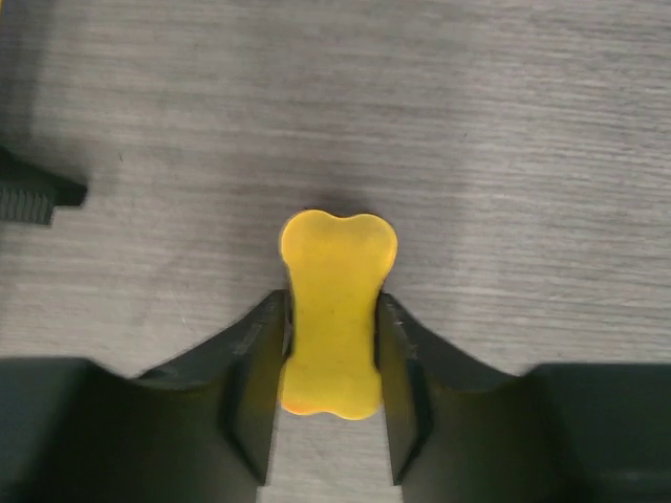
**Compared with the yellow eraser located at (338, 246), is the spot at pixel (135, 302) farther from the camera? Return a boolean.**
true

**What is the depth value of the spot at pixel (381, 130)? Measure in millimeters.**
139 mm, roughly.

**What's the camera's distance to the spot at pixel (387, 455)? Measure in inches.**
6.9 in, roughly.

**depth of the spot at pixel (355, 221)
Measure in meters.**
Roughly 0.130 m.

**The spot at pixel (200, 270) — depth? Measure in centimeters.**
I'd estimate 15.4 cm.

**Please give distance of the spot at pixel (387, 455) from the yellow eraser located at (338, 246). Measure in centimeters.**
They're about 10.2 cm apart.

